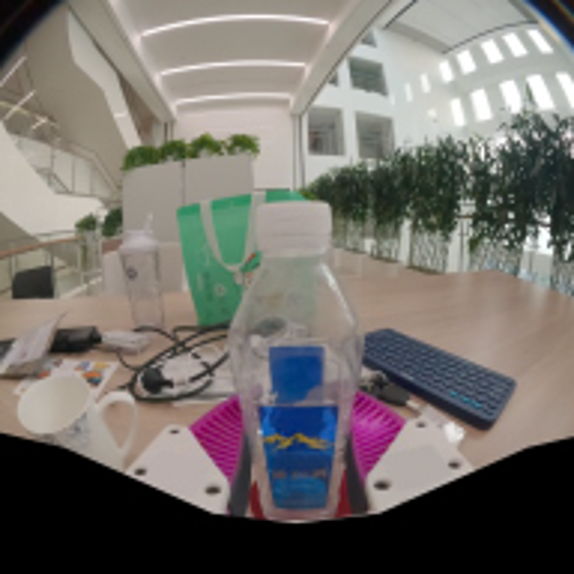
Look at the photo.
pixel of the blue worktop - can't see any blue worktop
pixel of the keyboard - (440, 375)
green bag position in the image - (225, 252)
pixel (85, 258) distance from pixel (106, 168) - 131 inches
